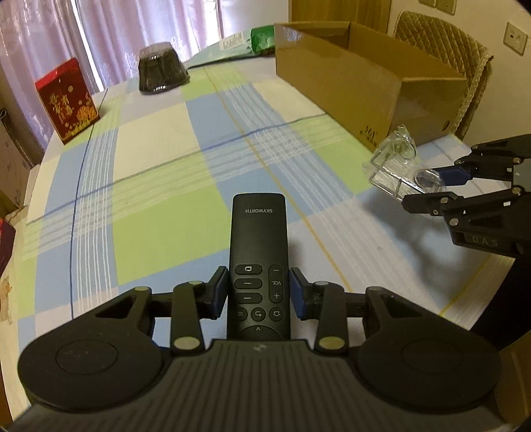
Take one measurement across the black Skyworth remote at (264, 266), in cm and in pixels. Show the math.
Real span ≈ 3.7 cm
Endpoints: (229, 266), (288, 266)
Span in the image = 288 − 229 = 59 px
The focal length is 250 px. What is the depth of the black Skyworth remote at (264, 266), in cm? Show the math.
Depth = focal length × real span / span in the image = 250 × 3.7 / 59 = 15.7 cm
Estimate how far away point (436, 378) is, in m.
0.04
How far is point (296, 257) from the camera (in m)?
0.24
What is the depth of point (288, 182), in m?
0.30
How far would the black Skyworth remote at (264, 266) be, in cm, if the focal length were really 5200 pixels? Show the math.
Depth = focal length × real span / span in the image = 5200 × 3.7 / 59 = 326.1 cm
